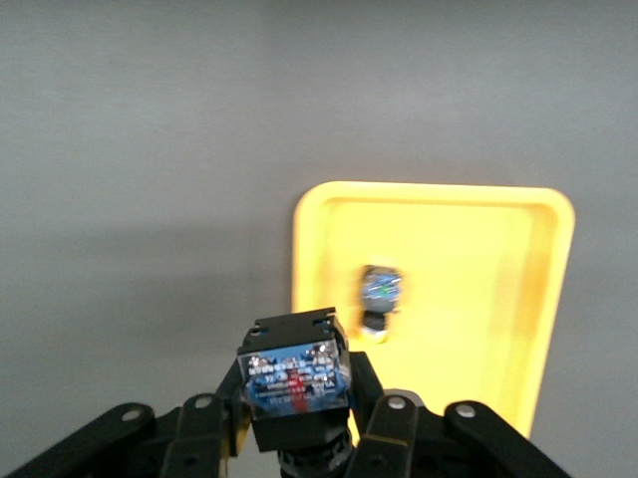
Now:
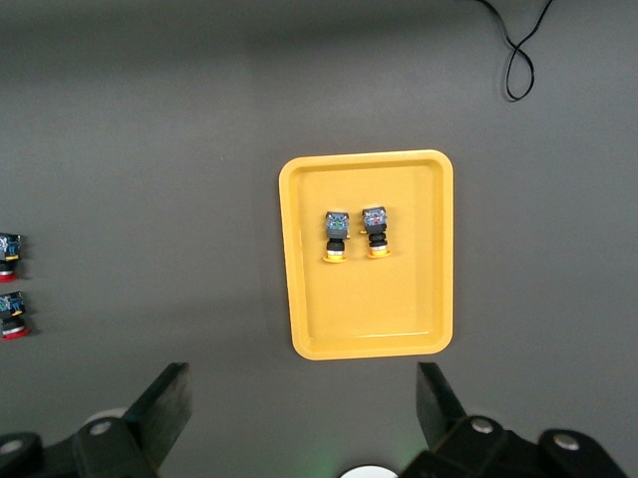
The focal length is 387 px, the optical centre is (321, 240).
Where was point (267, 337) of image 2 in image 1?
hidden
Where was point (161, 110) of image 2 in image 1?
[105, 73]
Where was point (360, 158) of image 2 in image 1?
[432, 191]
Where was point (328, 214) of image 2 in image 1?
[369, 272]
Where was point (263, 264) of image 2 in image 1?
hidden
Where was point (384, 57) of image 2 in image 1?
[490, 25]
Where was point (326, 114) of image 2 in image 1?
[383, 110]
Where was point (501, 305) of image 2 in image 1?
[593, 408]
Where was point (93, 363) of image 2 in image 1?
out of view
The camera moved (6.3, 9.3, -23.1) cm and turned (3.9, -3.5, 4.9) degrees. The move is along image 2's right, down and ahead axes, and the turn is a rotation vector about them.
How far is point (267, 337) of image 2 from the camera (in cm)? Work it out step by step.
In image 1: hidden, so can't triangulate
Estimated depth ≈ 67.3 cm
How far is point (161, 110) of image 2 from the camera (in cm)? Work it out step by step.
In image 1: (105, 73)
Lens distortion: small
With the camera's turn undone = (105, 73) rotated by (-3.9, 3.5, -4.9) degrees = (128, 125)
Parallax in x = 128 - 161 = -33 px
Pixels from centre = 128 - 321 = -193 px
Depth = (focal length * move right - pixels from centre * move ahead) / parallax = (387 * 6.3 - (-193) * (-23.1)) / (-33) = (2438.1 - 4458.3) / (-33) = -2020.2 / (-33) = 61.2 cm
